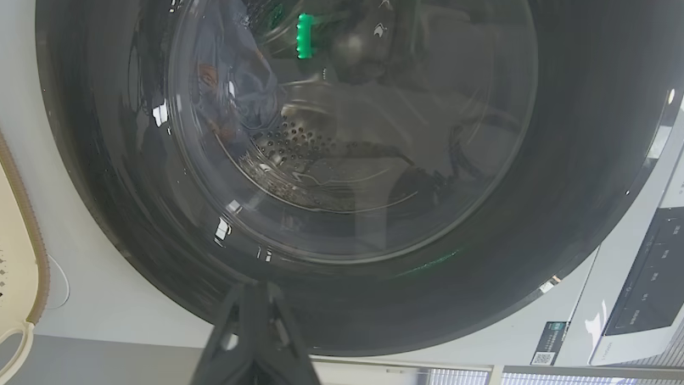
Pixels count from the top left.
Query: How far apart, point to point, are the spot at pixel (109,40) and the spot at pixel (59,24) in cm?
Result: 3.7
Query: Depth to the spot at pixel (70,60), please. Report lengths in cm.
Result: 28.7
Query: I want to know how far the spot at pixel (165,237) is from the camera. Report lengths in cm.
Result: 34.9
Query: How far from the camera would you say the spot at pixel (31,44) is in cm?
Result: 31.9
